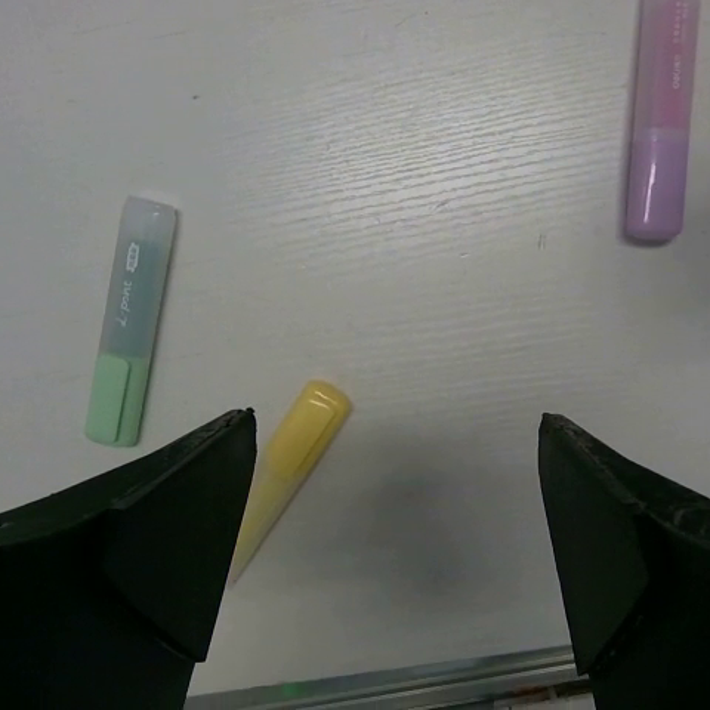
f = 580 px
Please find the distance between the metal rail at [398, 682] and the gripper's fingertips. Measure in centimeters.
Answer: Roughly 21.1 centimeters.
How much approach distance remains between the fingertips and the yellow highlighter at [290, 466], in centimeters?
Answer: Roughly 5.0 centimeters.
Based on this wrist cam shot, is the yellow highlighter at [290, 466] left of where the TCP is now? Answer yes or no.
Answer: Yes.
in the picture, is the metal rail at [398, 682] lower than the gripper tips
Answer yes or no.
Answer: Yes.
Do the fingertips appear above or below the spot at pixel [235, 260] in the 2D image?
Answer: Below.
